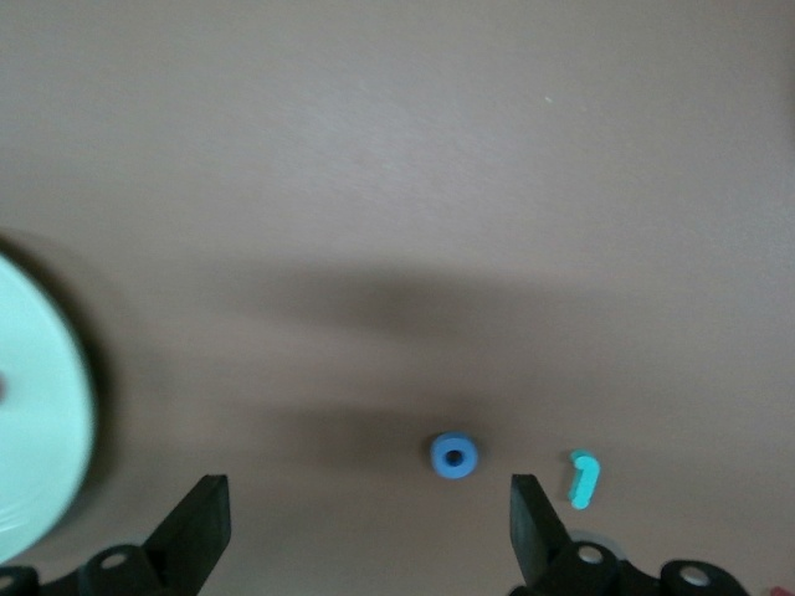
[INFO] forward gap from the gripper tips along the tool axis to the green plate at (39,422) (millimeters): 93
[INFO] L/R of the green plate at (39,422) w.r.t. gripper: left
